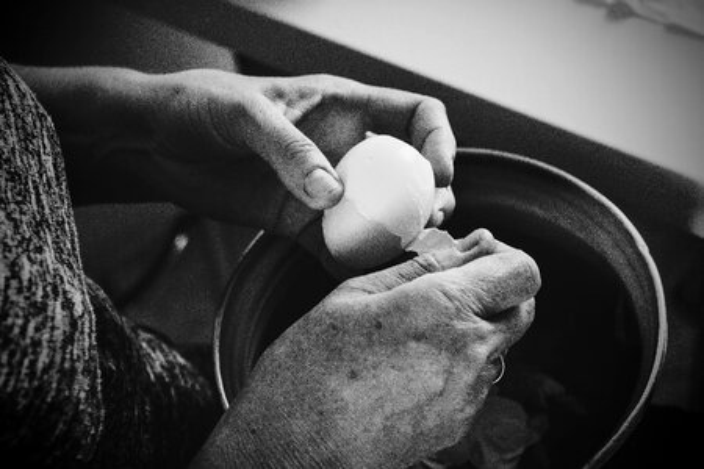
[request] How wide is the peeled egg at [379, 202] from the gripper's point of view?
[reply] ~4.2 cm
